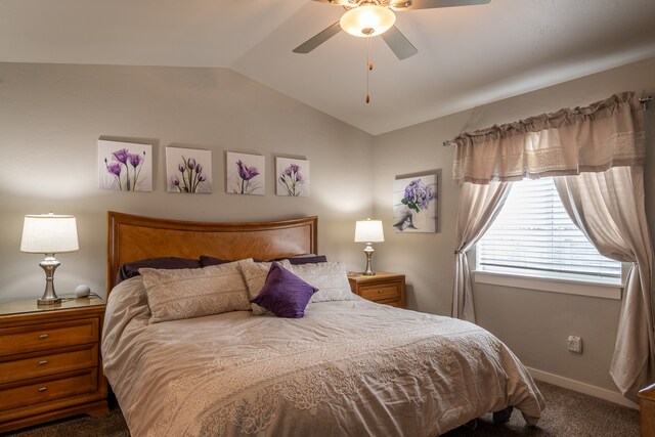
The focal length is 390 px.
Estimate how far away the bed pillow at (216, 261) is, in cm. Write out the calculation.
Endpoints: (198, 261), (231, 261)
Physical span ≈ 27.2 cm
Apparent span = 231 − 198 = 33 px
Distance from the camera = focal length × physical span ÷ apparent span = 390 × 27.2 ÷ 33 = 321.5 cm
